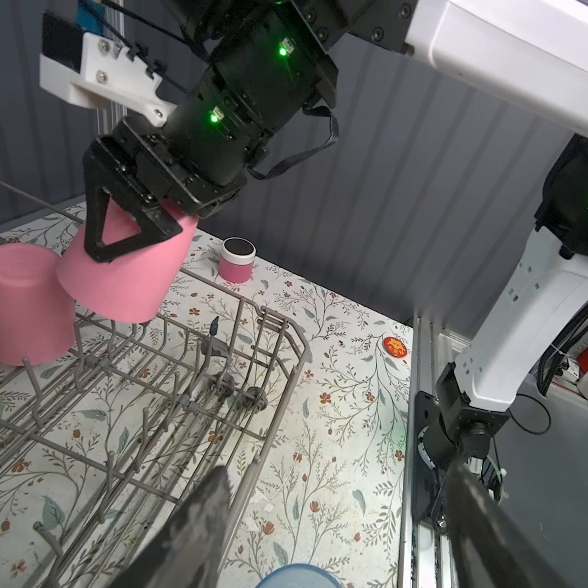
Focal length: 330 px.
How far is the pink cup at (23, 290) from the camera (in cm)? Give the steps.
True size ≈ 11.1 cm
Opposite edges: (21, 243), (28, 359)
Apparent size = √((28 − 21)² + (359 − 243)²) = 116 px
Distance from the camera = focal length × true size ÷ apparent size = 330 × 11.1 ÷ 116 = 31.6 cm
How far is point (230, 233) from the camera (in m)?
0.754
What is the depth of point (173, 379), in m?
0.442
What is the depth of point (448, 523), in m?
0.089
